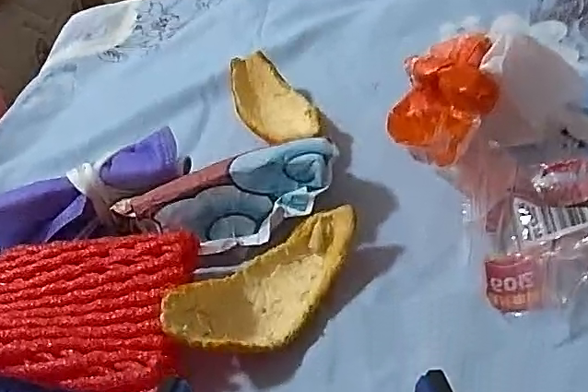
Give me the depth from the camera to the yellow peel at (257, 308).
17.6 centimeters
